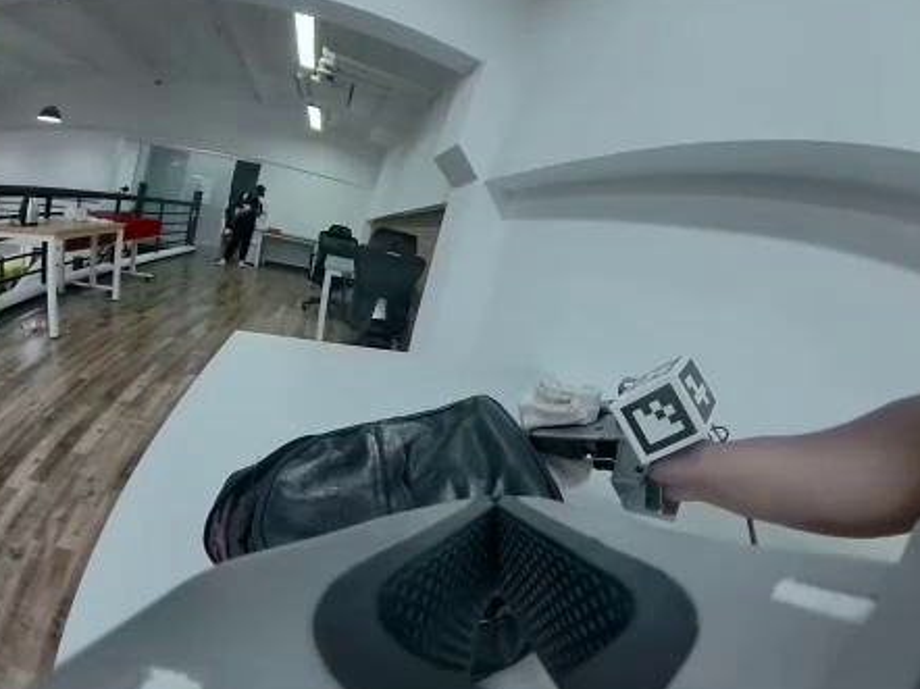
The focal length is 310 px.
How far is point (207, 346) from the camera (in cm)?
192.3
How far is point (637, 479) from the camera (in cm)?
27.0
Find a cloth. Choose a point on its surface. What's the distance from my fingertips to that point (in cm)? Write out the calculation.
Where the fingertips would meet: at (514, 491), depth ≈ 11.0 cm
Cloth: at (556, 404), depth ≈ 34.3 cm
Forward = object depth - fingertip depth = 34.3 - 11.0 = 23.3 cm
Right of the fingertips ≈ 6.3 cm
Down from the fingertips ≈ 1.1 cm
Straight-line distance = √(forward² + right² + down²) = √(23.3² + 6.3² + 1.1²) = 24.2 cm
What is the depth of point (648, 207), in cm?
86.6
